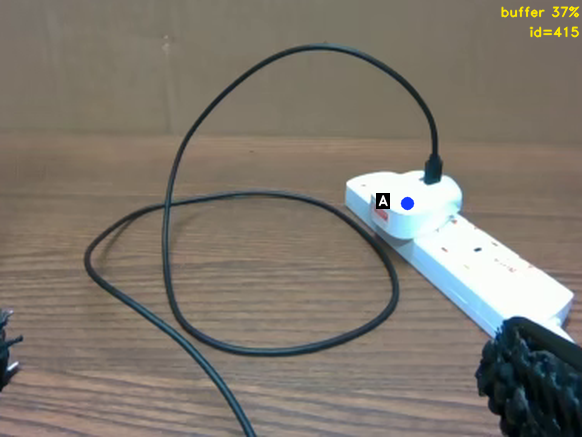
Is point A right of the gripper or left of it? right
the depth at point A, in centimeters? roughly 38.5 cm
